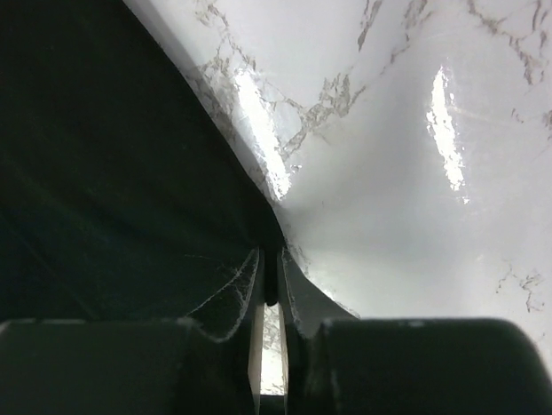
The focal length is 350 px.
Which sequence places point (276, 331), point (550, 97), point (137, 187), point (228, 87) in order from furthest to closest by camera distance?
point (276, 331)
point (137, 187)
point (228, 87)
point (550, 97)

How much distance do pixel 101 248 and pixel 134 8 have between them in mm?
113

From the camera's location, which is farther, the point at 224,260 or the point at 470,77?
the point at 224,260

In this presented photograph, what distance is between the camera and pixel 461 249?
13.5 cm

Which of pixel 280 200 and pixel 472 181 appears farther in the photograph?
pixel 280 200

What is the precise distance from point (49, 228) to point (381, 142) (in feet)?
0.559

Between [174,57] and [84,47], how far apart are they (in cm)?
3.5

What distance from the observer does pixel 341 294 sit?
16.2 cm

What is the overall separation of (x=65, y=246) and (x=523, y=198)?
0.210 m

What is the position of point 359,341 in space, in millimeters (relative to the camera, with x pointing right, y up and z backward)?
(8, -13, -32)

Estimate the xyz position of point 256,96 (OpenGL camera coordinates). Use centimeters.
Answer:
(-0.7, 4.2, -13.0)

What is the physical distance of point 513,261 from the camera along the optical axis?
13.2 cm

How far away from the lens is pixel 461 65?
0.108 meters

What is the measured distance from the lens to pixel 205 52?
5.05 inches

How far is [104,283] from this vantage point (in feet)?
0.615

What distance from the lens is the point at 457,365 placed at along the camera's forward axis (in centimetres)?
3.1

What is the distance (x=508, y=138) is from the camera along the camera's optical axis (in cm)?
11.3

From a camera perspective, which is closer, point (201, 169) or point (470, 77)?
point (470, 77)

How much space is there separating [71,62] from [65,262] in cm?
10.8

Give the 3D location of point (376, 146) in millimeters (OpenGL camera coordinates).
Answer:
(37, 22, -127)

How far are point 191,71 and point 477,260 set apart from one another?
0.440ft

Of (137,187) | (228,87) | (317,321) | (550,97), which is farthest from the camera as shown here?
(137,187)

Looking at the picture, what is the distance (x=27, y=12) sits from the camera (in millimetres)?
132
